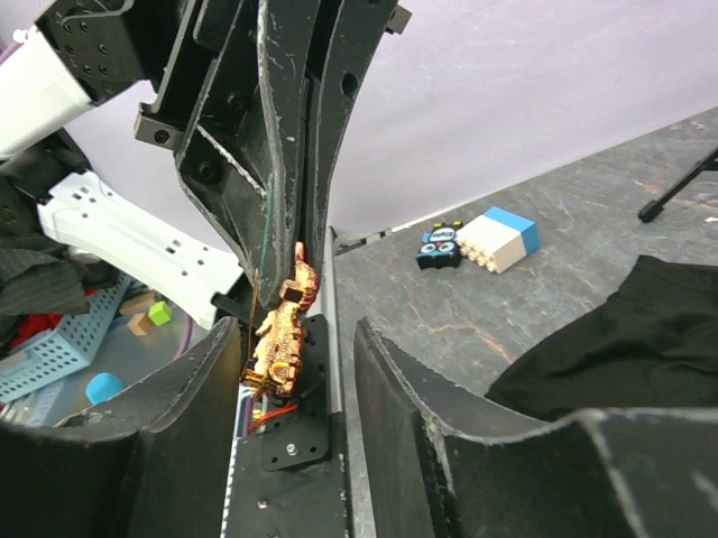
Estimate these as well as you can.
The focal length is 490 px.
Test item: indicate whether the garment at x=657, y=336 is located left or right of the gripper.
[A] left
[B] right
[B]

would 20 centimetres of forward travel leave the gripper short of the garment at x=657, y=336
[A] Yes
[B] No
[B]

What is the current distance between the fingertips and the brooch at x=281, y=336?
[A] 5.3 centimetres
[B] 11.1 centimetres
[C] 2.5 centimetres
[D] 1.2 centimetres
[D]

